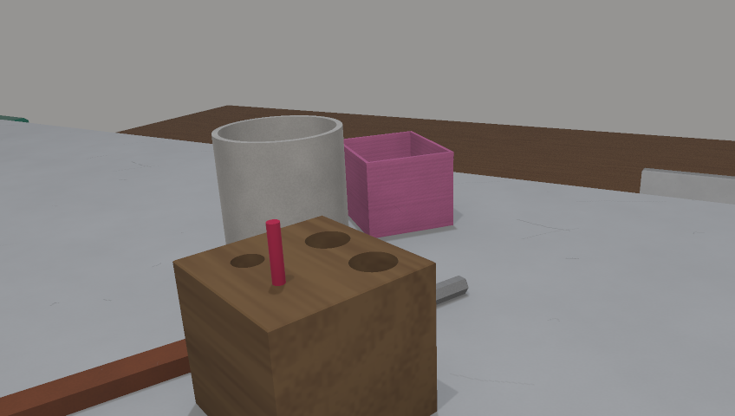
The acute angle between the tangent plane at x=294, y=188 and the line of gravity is 0°.
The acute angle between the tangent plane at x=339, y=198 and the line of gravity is 0°.
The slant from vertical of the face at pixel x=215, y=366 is 0°.
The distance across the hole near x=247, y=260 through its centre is 1 cm.
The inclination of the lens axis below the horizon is 19°.
